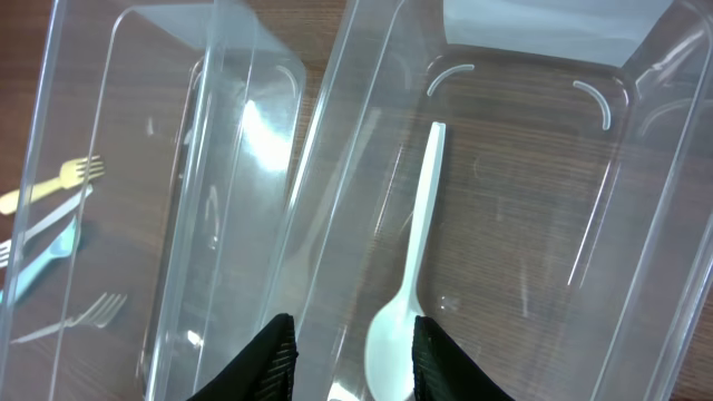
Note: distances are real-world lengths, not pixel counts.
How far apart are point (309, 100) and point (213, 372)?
216 mm

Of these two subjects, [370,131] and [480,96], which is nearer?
[480,96]

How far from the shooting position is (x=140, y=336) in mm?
302

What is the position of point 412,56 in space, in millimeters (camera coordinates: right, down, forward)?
(38, -92, 231)

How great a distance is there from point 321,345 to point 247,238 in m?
0.093

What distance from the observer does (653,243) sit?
0.612 ft

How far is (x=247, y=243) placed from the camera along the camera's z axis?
10.54 inches

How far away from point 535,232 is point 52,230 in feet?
1.375

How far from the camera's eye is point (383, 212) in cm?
23.4

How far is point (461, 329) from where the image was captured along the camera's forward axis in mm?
214

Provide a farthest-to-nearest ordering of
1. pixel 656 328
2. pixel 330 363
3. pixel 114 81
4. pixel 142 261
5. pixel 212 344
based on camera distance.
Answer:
pixel 114 81
pixel 142 261
pixel 212 344
pixel 330 363
pixel 656 328

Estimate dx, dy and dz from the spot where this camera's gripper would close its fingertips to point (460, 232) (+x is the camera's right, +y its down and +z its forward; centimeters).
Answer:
(6.5, -1.5, 12.2)

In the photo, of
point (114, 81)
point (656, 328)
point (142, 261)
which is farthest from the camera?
point (114, 81)

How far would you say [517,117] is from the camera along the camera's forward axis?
0.685 ft

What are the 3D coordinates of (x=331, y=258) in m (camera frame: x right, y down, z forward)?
(-0.015, 0.040, 0.245)

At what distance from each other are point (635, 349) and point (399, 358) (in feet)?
0.415

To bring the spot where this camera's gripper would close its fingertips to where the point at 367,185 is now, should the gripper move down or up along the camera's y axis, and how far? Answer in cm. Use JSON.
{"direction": "up", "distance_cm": 4.4}

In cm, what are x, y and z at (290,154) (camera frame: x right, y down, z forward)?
(-4.5, -3.2, 25.9)

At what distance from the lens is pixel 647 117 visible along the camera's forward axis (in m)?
0.190

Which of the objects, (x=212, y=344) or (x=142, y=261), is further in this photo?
(x=142, y=261)

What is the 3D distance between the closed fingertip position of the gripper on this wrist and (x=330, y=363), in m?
0.166

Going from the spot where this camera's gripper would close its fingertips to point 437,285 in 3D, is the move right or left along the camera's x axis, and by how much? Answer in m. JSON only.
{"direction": "right", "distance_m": 0.051}

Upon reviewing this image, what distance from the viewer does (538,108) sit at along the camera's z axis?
20.5cm

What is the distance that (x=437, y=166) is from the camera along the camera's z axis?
0.220 meters

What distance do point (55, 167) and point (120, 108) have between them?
0.101 metres

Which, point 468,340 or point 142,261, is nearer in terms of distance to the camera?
point 468,340

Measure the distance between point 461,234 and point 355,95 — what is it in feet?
0.375
